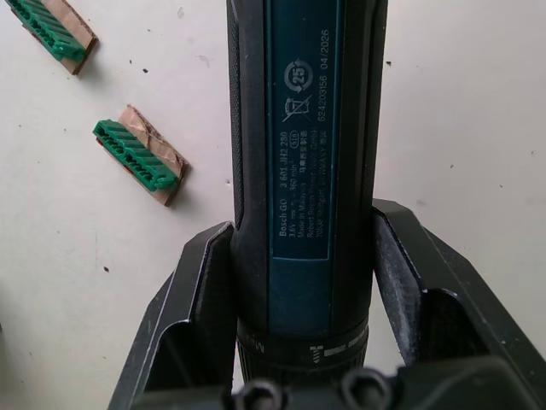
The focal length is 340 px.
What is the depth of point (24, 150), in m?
0.20
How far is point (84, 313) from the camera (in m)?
0.20
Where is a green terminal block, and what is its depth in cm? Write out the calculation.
Pixel: (122, 144)
Edges: (98, 122), (168, 188)
Apparent size = √((168 − 98)² + (188 − 122)²) = 96 px
Actual size ≈ 4.8 cm
Distance from the camera = focal length × actual size ÷ apparent size = 340 × 4.8 ÷ 96 = 17.0 cm
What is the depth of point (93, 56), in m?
0.18
